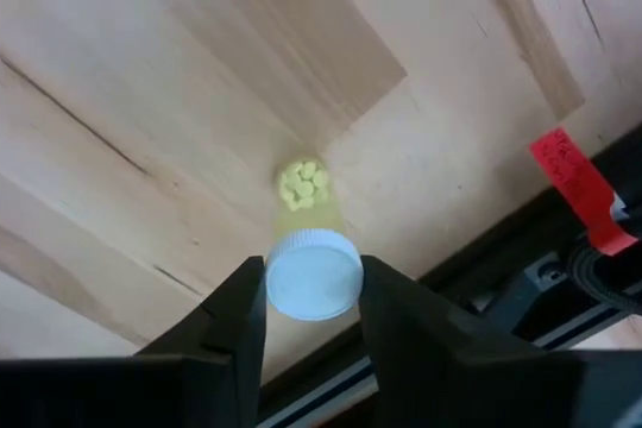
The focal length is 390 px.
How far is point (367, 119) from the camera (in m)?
0.146
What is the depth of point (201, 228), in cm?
16.9
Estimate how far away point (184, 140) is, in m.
0.149
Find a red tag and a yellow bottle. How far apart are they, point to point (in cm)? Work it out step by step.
Red tag: at (572, 172), depth ≈ 13.7 cm
Yellow bottle: at (307, 192), depth ≈ 15.6 cm
Offset in the image plane ≈ 9.4 cm
Depth offset = 15.6 - 13.7 = 1.9 cm
Total distance = √(offset in the image plane² + depth offset²) = √(9.4² + 1.9²) = 9.6 cm
